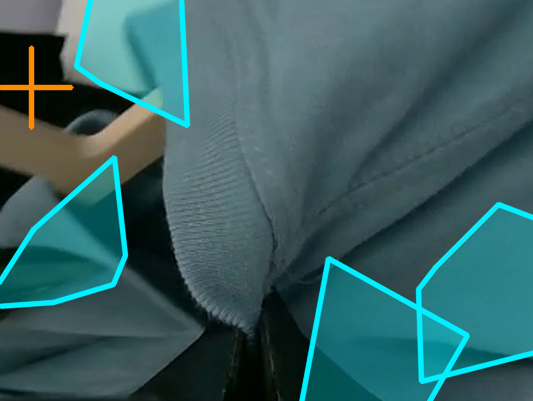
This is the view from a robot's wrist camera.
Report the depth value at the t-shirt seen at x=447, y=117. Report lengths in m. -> 0.159 m from the camera.
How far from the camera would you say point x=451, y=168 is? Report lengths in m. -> Approximately 0.169 m.
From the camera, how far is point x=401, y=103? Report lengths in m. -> 0.153 m or so.
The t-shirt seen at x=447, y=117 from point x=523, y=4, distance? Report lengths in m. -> Just about 0.035 m.
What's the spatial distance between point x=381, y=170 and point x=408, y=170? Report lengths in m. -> approx 0.008 m
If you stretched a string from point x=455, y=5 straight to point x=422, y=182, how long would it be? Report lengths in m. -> 0.046 m or so.
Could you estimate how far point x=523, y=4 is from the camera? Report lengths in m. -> Estimated at 0.158 m.
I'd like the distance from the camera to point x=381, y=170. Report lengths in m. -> It's 0.158 m away.
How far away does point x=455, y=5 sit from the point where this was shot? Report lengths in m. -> That's 0.151 m.
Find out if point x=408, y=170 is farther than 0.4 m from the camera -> No.
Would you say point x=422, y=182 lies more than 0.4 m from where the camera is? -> No.
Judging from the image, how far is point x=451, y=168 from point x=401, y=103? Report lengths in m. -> Roughly 0.029 m.
